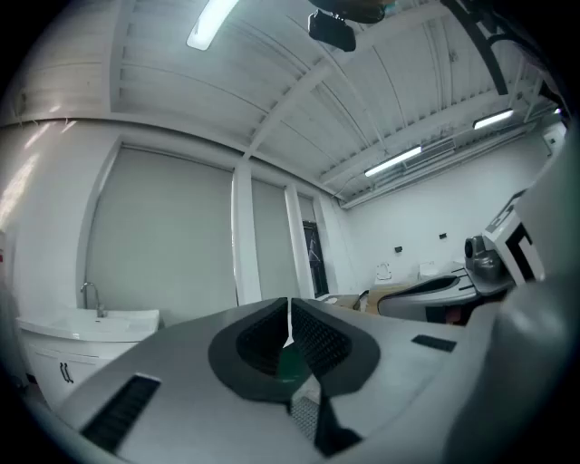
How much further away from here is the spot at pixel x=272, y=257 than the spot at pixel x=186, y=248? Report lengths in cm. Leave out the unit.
71
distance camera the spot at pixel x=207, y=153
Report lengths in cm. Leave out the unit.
150
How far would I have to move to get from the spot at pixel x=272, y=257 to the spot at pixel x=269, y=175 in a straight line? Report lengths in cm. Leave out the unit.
135
